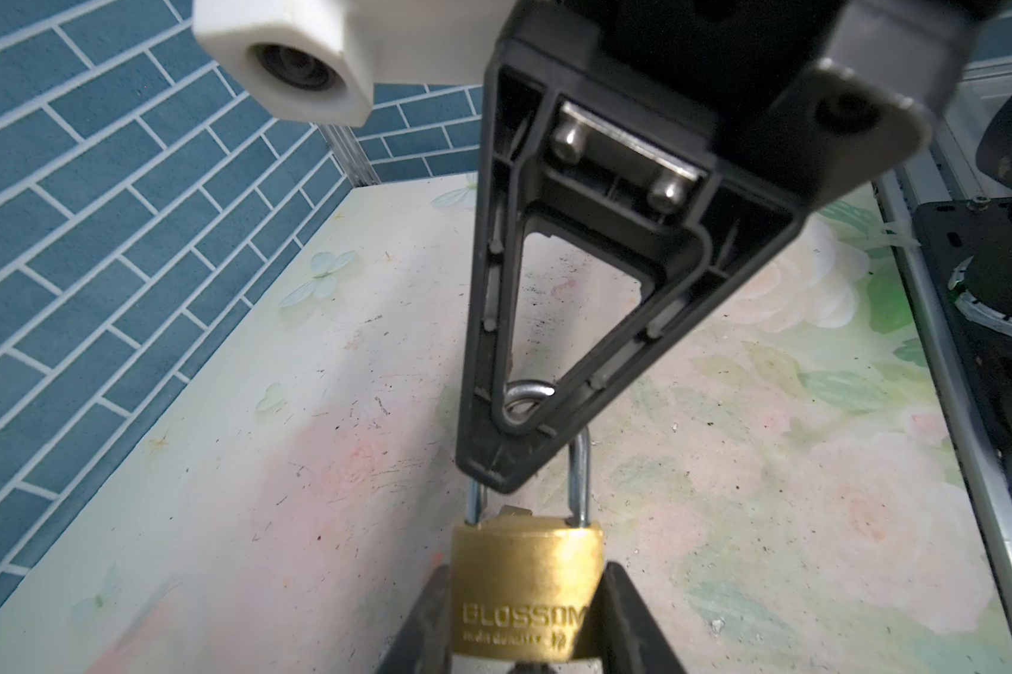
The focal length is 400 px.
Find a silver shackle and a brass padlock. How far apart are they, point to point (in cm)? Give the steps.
Silver shackle: pixel (526, 392), depth ≈ 10.1 cm
Brass padlock: pixel (526, 568), depth ≈ 8.8 cm
Gap across the image ≈ 3.5 cm
Depth gap = 10.1 − 8.8 = 1.3 cm
Distance = √(gap across the image² + depth gap²) = √(3.5² + 1.3²) = 3.7 cm
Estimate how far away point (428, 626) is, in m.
0.072
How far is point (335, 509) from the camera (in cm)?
32.4
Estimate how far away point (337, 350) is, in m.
0.443
